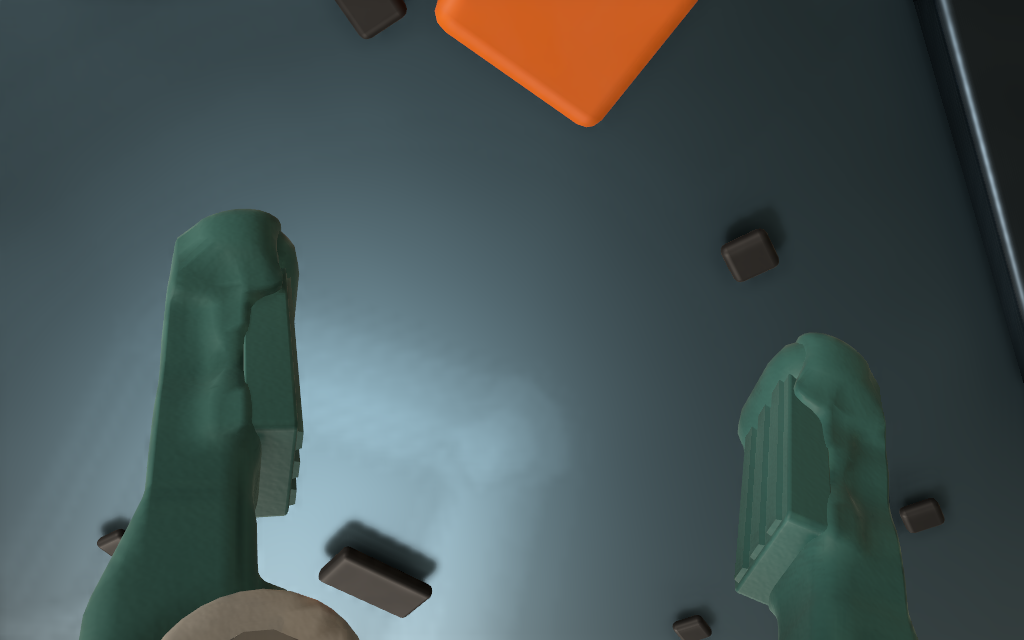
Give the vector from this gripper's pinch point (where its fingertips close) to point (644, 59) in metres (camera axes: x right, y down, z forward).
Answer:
(0.034, -0.074, 0.093)

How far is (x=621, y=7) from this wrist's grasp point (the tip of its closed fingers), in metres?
0.122

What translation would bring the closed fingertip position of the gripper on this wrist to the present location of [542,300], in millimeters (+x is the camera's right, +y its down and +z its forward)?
(9, -9, 186)

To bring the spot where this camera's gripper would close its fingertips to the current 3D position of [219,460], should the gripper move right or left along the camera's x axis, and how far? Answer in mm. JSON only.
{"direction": "left", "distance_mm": 33}

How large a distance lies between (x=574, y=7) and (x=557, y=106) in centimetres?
2.8

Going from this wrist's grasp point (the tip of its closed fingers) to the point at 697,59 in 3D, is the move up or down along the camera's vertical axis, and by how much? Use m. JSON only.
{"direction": "up", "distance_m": 0.086}

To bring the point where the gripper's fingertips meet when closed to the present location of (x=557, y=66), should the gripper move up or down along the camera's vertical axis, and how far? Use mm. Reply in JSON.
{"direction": "up", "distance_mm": 72}

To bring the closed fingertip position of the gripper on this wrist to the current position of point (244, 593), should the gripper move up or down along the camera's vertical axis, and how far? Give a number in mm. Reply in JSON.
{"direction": "down", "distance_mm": 22}

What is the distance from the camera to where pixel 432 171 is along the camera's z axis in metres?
0.277

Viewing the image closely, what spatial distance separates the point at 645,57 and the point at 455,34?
2.09 inches

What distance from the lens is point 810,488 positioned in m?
0.096

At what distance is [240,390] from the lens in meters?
0.086

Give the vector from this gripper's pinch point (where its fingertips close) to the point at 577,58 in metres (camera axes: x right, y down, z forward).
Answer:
(0.015, -0.074, 0.092)

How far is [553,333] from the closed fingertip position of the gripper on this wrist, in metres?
0.196

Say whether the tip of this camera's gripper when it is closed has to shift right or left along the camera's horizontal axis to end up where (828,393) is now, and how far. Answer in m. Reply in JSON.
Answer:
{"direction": "right", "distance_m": 0.042}

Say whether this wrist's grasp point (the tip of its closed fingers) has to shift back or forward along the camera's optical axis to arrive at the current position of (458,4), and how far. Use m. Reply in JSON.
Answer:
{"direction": "forward", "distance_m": 0.085}

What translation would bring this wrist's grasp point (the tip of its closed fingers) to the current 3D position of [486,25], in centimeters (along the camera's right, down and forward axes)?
(-1.0, -8.1, 8.8)

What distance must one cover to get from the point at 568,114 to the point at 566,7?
30mm

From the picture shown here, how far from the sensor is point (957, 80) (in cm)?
23.8

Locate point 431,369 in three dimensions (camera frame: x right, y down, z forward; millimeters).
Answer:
(-34, 21, 331)
